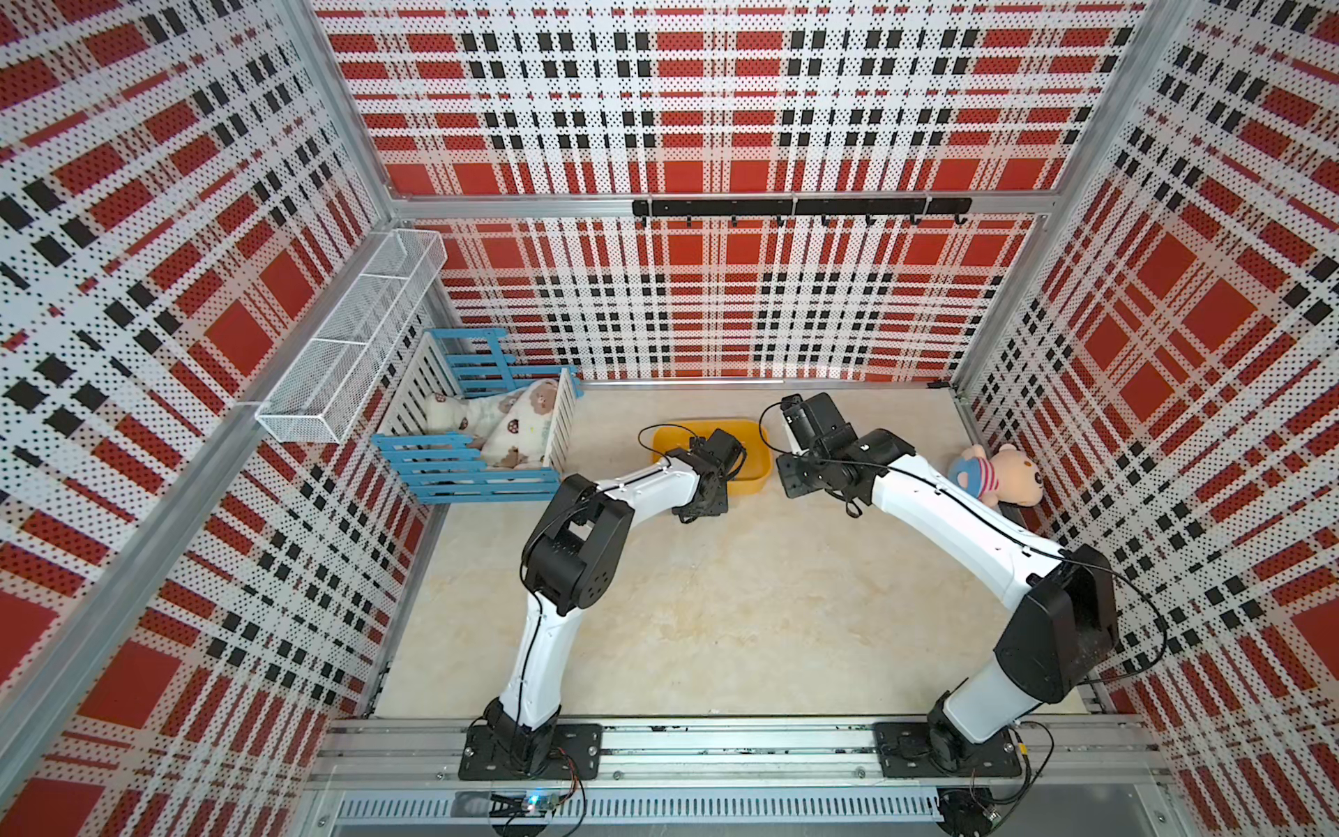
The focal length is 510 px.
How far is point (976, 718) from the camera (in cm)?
60.7
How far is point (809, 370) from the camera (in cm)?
127.7
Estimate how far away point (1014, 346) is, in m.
1.086
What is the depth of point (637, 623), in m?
0.881
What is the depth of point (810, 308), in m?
1.141
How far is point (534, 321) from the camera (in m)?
1.156
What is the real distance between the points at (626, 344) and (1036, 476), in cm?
90.3
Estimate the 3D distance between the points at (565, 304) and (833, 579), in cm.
79.0
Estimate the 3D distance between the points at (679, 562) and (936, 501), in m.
0.533
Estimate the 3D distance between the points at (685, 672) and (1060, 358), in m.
0.875
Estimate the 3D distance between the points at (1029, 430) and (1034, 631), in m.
0.731
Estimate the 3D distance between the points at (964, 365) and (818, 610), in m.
0.717
